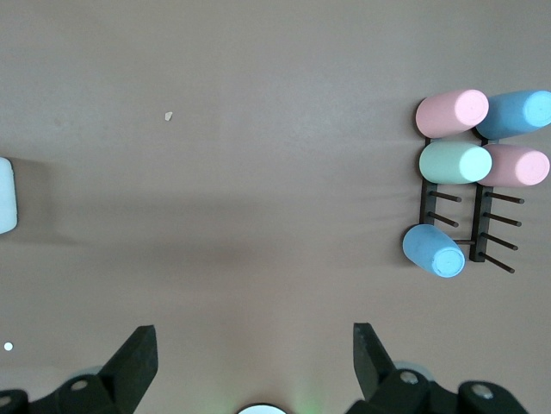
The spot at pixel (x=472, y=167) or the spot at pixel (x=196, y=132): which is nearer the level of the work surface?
spot at pixel (x=196, y=132)
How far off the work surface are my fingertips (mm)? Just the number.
482
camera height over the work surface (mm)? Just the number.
632
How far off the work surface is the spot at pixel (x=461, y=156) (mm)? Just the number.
118
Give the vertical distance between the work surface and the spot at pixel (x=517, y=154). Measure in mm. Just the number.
103
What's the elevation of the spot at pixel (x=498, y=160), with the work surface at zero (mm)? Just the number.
75
